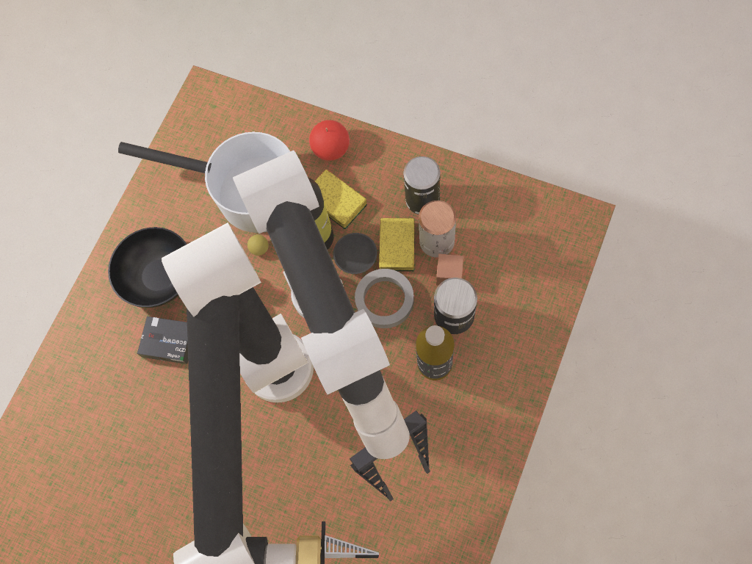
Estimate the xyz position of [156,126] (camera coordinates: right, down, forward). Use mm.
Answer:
(-705, -500, 2654)

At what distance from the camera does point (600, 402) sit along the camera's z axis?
2.275 m

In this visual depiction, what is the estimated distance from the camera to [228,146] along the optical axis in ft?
5.171

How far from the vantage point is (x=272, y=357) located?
1.346 m

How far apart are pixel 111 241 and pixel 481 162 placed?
0.741 m

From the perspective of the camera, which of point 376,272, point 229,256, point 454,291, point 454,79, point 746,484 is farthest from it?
point 454,79

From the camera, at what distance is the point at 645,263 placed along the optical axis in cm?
239.6

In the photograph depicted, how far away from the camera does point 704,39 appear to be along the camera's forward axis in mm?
2625

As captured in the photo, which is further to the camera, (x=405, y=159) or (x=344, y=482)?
(x=405, y=159)

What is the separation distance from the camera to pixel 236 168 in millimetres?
1643

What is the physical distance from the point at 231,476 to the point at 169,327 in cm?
40.9

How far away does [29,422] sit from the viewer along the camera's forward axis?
1.506m

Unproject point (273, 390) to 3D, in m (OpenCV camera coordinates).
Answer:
(-0.181, 0.192, 1.460)

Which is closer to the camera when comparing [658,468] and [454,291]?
[454,291]

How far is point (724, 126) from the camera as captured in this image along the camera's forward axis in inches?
99.25

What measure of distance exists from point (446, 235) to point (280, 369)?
14.75 inches

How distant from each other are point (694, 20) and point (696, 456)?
138.7cm
